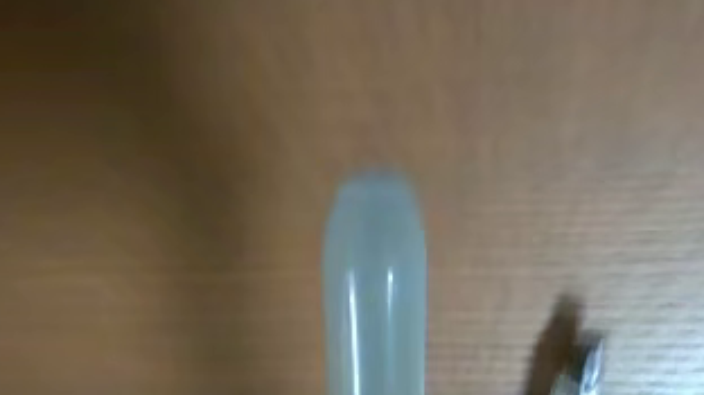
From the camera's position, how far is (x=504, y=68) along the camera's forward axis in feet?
0.45

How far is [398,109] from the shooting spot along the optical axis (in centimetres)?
13.9

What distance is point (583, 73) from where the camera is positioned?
135mm

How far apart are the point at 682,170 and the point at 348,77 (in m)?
0.07

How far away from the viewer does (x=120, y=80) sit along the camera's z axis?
0.14 metres

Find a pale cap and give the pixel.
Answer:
(371, 366)

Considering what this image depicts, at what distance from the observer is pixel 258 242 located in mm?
147

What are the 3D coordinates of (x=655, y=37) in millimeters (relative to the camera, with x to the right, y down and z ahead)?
(55, -29, 133)

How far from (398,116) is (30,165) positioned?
2.84 inches

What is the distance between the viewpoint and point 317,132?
0.14 metres

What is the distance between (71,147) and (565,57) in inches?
3.74

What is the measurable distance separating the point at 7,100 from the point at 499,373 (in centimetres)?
11.1

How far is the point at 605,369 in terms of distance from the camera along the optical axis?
148 millimetres

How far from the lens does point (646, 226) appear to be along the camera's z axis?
14.1cm

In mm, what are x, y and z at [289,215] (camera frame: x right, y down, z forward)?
(-12, 4, 145)
